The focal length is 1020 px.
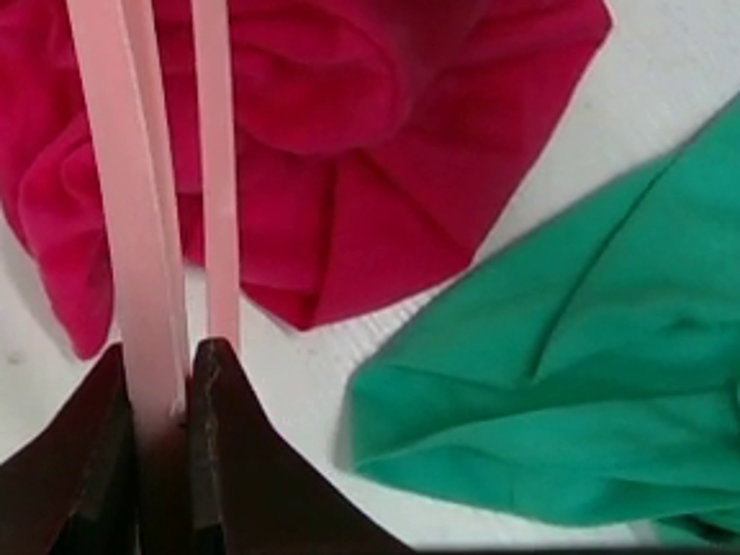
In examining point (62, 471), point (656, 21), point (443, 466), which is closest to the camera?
point (62, 471)

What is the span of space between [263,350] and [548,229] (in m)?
0.10

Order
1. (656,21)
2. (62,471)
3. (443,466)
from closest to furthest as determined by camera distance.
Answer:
(62,471)
(443,466)
(656,21)

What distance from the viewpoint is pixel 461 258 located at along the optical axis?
12.21 inches

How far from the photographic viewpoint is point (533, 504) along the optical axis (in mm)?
307

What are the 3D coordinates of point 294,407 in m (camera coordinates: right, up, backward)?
(-0.023, -0.039, -0.308)

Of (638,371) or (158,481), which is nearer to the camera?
(158,481)

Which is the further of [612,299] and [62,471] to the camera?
[612,299]

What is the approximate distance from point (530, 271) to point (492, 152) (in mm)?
38

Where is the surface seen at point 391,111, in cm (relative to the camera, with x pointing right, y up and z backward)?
(0.5, 4.3, -26.7)

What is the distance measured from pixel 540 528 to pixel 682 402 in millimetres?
55

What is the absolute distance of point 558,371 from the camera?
31.2cm

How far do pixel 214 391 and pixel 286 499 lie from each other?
0.110ft

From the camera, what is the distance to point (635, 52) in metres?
0.34

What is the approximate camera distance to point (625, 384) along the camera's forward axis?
12.38 inches

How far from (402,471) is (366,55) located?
0.12 meters

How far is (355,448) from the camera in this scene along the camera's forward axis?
0.999ft

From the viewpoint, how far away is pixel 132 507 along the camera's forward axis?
9.7cm

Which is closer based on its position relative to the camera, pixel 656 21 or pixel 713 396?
pixel 713 396

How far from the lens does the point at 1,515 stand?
0.269 feet

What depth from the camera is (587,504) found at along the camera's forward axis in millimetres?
307

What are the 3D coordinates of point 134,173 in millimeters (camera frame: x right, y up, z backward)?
(-27, 12, -116)

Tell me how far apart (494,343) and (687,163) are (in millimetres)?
83
